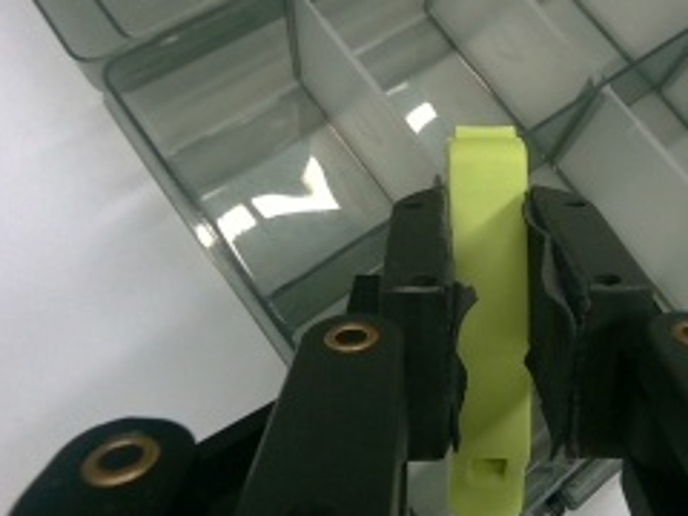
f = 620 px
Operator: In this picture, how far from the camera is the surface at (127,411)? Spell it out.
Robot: one hundred sixty-two millimetres
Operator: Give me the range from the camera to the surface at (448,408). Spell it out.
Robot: eighty-two millimetres
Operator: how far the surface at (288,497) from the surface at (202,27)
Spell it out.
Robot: one hundred twenty-eight millimetres
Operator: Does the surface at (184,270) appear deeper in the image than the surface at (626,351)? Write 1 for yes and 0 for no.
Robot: 1
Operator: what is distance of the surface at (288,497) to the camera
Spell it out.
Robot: fifty-three millimetres
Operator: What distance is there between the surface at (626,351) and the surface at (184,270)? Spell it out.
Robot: one hundred twenty-seven millimetres
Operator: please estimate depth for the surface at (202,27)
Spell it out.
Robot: one hundred fifty-four millimetres
